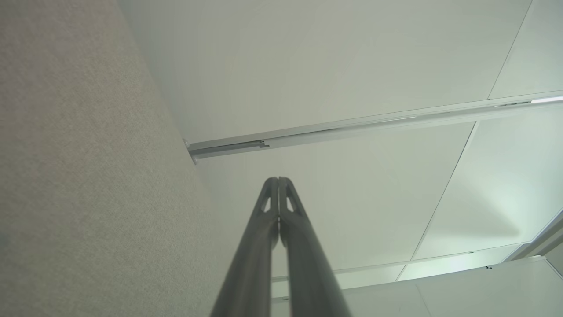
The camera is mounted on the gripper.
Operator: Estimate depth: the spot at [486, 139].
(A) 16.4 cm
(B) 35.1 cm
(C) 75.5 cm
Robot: (C)
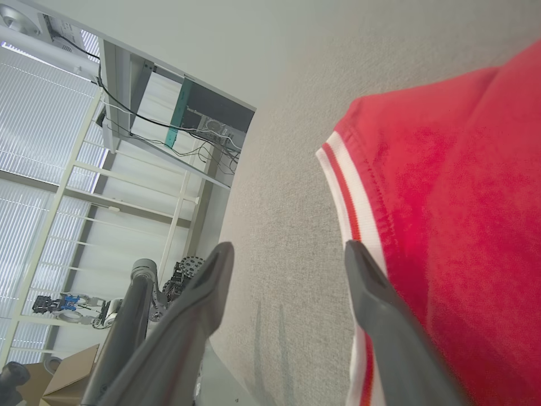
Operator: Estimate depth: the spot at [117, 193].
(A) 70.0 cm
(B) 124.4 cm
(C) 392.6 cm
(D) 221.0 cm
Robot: (D)
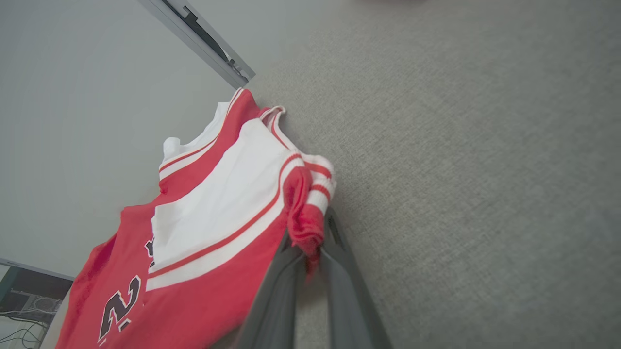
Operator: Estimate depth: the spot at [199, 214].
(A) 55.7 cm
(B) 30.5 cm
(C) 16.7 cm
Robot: (C)
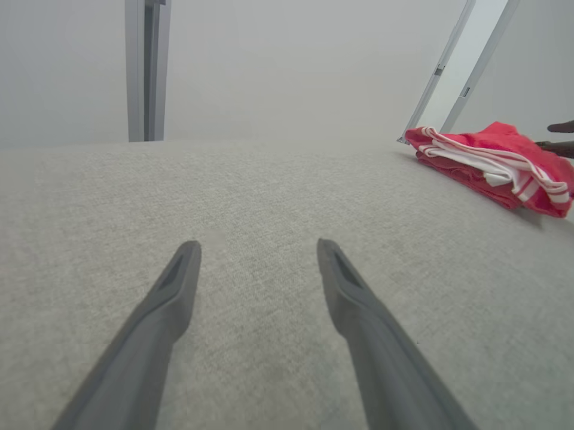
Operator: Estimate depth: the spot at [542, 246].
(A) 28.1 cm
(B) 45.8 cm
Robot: (A)
